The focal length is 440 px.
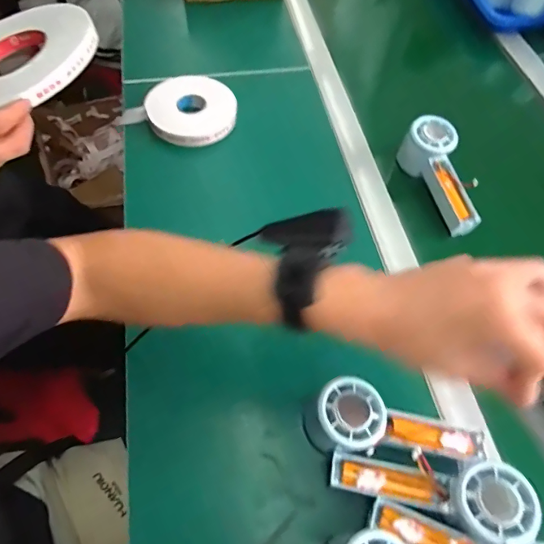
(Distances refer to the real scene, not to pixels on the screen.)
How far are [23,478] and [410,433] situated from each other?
0.439 m

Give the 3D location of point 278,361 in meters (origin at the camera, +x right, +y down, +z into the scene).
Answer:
(0.006, 0.087, 0.431)

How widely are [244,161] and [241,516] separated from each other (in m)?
0.617

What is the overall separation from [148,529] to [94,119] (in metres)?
1.187

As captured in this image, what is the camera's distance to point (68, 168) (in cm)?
126.3

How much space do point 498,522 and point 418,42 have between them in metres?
1.260

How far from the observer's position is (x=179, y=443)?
0.409m

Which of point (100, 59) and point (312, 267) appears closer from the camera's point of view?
point (312, 267)

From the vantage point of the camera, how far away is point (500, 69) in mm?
875

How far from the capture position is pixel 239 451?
0.410 metres

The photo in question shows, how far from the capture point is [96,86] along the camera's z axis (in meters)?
1.647

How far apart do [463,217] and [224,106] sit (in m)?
0.349

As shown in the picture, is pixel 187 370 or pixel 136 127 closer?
pixel 187 370

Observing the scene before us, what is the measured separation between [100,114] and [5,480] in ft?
3.463

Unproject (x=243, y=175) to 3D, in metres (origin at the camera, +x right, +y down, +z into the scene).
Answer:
(-0.058, -0.190, 0.857)

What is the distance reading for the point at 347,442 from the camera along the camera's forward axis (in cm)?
36.3

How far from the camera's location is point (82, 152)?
49.70 inches

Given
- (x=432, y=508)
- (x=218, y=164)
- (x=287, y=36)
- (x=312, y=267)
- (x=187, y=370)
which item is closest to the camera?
(x=312, y=267)

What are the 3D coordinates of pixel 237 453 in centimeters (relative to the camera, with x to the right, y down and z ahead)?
(-3.3, 16.9, 40.9)

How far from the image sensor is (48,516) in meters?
0.487

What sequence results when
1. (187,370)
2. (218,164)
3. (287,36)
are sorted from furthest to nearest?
(218,164), (287,36), (187,370)

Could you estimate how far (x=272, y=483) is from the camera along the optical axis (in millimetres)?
396

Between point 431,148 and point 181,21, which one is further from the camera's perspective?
point 181,21
